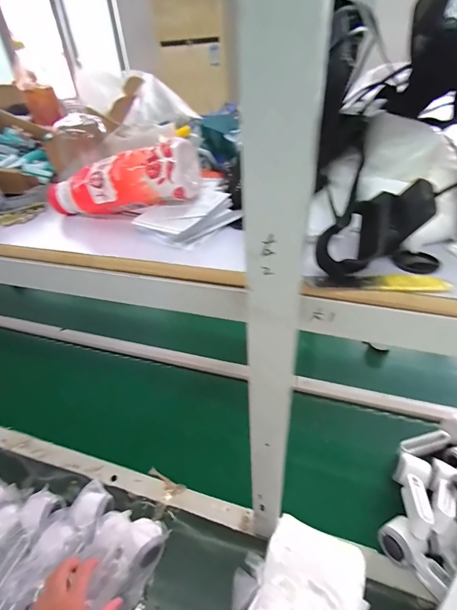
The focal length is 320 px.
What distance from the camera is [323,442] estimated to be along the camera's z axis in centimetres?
73.5

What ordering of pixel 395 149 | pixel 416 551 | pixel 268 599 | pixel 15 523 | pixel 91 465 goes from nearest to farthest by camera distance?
pixel 395 149 < pixel 268 599 < pixel 416 551 < pixel 15 523 < pixel 91 465

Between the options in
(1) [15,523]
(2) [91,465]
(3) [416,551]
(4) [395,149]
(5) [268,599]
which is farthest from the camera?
(2) [91,465]

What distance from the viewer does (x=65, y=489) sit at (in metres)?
0.672

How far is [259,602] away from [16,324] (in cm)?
106.7

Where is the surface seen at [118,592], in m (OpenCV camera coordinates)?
(-0.177, 0.462, 0.519)

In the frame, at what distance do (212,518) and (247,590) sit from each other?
0.442 ft

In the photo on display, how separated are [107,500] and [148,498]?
8.0 centimetres

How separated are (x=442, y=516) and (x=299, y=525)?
22.7cm

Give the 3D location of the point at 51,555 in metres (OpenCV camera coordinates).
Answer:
(-0.294, 0.414, 0.534)

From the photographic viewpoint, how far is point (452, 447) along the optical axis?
2.200 ft

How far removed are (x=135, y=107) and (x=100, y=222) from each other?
1.169 feet

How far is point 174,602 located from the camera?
20.95 inches

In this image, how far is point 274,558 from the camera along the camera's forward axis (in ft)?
1.681

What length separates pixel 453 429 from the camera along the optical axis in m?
0.685

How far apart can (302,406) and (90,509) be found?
49.7cm

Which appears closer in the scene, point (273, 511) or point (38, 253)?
point (38, 253)

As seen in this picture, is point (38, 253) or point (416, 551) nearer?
point (38, 253)

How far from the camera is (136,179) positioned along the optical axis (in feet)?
1.166

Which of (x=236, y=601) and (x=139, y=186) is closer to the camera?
(x=139, y=186)

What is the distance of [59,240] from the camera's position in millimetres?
431

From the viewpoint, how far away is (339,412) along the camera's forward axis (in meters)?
0.778

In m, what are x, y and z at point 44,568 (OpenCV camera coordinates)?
(-0.295, 0.421, 0.517)
